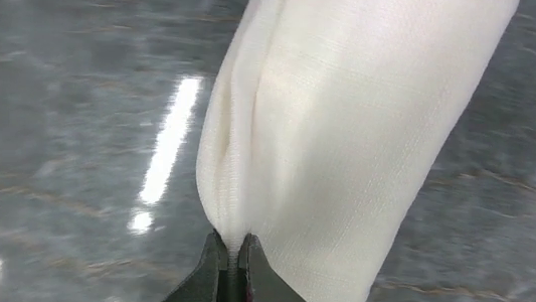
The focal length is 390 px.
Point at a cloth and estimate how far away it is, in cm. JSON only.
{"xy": [360, 51], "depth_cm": 14.5}
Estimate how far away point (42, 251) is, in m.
0.19
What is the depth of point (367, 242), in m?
0.16
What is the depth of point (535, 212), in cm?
15.3
